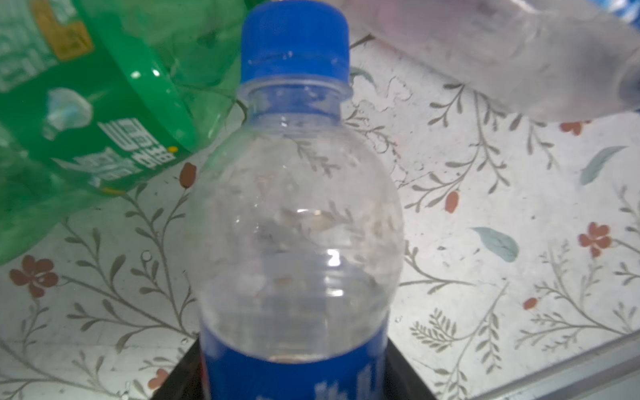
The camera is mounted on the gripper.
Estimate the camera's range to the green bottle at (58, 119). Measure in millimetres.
59 mm.
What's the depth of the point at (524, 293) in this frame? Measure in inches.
6.2 in.
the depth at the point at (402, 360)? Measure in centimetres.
7.9 cm.
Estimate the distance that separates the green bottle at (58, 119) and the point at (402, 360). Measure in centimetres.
10.7 cm.
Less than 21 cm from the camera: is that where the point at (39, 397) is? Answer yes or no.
Yes.
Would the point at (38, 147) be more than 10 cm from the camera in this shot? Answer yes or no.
No.
